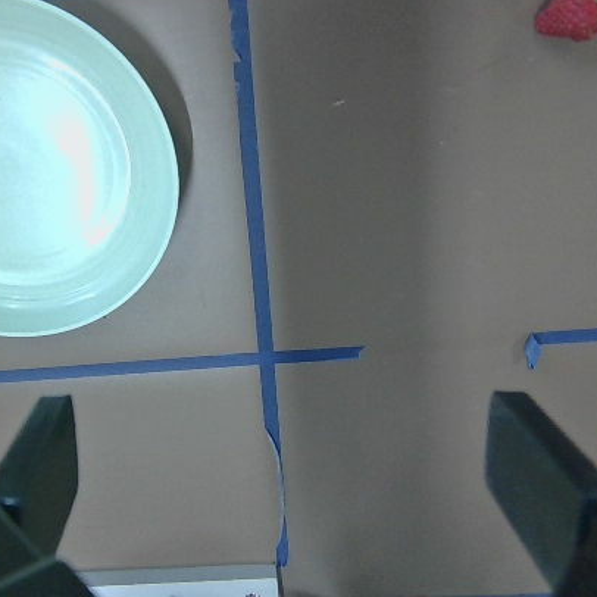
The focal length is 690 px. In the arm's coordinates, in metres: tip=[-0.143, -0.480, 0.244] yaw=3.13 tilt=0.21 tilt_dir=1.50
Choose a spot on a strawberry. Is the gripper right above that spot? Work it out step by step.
Strawberry: pixel (580, 9)
Going straight down, the gripper lands at: (264, 135)
Error right in the image ≈ 0.148 m
Error up in the image ≈ 0.066 m
Image right, in the arm's axes = (cos(yaw), sin(yaw)) = (cos(3.13), sin(3.13)) = (-1.000, 0.012)
Image up, in the arm's axes = (-sin(yaw), cos(yaw)) = (-0.012, -1.000)
Move = error right × image right + error up × image up = 0.148 × (-1.000, 0.012) + 0.066 × (-0.012, -1.000) = (-0.149, -0.064) m
Goal = tip + move = (-0.143, -0.480) + (-0.149, -0.064) = (-0.292, -0.544) m
Length of the move = √((-0.149)² + (-0.064)²) = 0.162 m
Lined up (within 0.02 m)? 0.162 ≥ 0.02, so no
